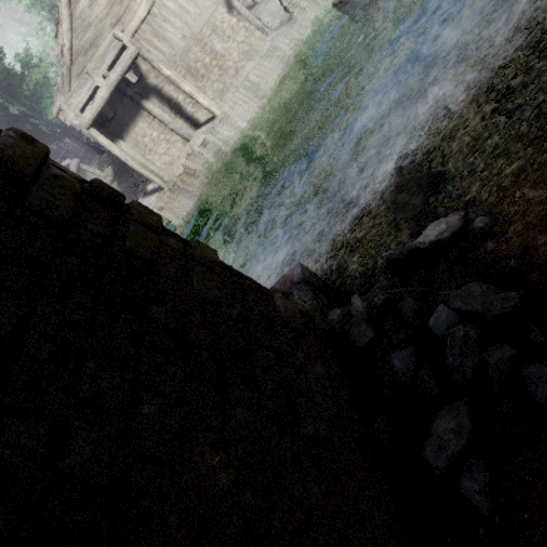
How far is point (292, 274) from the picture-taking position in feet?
29.2

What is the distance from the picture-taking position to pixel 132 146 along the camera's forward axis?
2667 cm

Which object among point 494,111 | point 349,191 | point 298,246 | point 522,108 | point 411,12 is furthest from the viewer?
point 411,12

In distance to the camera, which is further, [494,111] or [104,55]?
[104,55]

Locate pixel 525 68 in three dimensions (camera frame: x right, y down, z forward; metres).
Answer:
(4.55, -3.69, 8.03)

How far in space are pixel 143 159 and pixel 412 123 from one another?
1892 cm

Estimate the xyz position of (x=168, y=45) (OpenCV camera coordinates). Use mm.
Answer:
(-5282, -11813, 25016)

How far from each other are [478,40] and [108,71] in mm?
19795

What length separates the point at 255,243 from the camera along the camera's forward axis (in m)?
16.8

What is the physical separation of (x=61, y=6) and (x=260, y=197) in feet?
45.5

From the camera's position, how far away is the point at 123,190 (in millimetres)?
35625

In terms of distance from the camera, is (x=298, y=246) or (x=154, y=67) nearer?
(x=298, y=246)

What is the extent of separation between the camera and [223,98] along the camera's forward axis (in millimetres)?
26140

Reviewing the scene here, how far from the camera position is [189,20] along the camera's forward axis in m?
24.6

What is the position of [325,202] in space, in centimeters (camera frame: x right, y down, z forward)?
(155, -207, 1353)

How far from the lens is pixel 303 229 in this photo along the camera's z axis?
13643 millimetres

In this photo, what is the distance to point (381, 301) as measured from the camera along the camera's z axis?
647 cm

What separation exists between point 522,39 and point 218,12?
2003 cm

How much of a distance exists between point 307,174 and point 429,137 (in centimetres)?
641

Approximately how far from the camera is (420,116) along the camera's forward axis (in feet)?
36.3

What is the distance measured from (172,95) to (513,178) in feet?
75.1

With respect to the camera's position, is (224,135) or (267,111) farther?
(224,135)

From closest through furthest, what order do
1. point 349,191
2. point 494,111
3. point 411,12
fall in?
point 494,111 → point 349,191 → point 411,12
